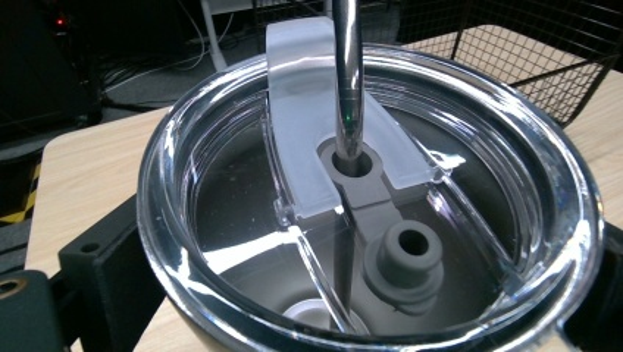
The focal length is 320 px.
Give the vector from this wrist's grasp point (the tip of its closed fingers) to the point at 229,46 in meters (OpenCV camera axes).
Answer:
(-0.542, -0.857, 1.957)

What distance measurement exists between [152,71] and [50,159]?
5.490 feet

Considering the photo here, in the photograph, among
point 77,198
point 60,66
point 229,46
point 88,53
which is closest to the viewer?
point 77,198

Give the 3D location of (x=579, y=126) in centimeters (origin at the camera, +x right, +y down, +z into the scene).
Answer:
(34.1, -6.3, 40.2)

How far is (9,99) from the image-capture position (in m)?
1.312

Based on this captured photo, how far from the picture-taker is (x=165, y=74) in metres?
1.808

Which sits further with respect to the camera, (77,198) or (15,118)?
(15,118)

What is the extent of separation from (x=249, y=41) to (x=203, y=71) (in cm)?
45.5

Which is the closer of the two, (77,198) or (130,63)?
(77,198)

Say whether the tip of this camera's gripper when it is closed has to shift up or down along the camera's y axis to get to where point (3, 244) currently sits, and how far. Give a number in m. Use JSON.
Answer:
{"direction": "down", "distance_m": 0.209}

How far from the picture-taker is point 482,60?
0.562 meters

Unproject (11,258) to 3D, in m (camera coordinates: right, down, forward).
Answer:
(-0.920, 0.253, 0.970)

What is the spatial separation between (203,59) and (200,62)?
42 millimetres

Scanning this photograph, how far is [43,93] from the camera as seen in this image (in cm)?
135.9

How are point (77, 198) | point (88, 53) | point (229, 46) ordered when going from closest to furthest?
point (77, 198)
point (88, 53)
point (229, 46)

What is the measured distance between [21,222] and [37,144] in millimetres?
459

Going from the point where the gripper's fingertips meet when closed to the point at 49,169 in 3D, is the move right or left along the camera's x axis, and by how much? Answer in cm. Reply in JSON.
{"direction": "left", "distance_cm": 31.8}

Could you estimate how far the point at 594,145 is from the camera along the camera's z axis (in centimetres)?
37.7

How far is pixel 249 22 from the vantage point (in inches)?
86.44

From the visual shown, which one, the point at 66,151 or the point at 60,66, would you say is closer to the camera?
the point at 66,151

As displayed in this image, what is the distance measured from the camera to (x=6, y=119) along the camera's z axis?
1.344 m

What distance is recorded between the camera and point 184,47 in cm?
167.1

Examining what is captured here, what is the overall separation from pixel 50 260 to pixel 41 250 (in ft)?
0.058

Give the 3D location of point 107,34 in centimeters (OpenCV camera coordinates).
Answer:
(-108.4, -75.7, 168.3)

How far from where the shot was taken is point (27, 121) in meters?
1.382

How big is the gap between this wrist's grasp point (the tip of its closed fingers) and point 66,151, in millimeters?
421

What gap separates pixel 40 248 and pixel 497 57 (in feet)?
2.317
